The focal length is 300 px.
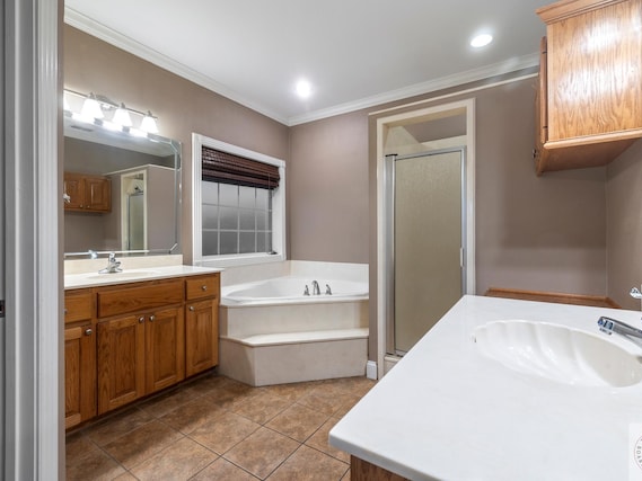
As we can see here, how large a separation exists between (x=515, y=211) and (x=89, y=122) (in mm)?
3014

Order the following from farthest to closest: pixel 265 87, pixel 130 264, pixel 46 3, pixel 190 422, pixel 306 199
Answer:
pixel 306 199, pixel 265 87, pixel 130 264, pixel 190 422, pixel 46 3

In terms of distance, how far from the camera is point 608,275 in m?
1.72

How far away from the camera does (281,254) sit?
3.70 metres

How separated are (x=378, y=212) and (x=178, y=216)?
173 centimetres

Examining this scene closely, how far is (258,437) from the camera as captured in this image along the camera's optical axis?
1.73 metres

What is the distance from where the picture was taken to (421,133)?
10.7 feet

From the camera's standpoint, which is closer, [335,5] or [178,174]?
[335,5]

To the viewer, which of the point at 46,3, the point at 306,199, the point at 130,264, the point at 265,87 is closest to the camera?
the point at 46,3

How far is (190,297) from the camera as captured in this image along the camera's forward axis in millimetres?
2233

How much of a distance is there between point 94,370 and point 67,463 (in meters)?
0.43

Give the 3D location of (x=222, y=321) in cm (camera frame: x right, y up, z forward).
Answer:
(-79, -66, 247)

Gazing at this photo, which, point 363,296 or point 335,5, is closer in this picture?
point 335,5

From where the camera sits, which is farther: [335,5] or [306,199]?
[306,199]

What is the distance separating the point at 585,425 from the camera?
450mm

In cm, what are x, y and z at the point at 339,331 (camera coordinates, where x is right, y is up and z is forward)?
(16, -78, 257)

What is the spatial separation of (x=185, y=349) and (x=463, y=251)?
214 centimetres

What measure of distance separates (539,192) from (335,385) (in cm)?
201

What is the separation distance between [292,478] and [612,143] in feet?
6.76

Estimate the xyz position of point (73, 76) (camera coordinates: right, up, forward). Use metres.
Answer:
(-1.66, 1.11, 2.09)

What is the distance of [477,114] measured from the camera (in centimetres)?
209

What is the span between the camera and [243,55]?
248 centimetres

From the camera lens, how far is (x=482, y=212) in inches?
82.4
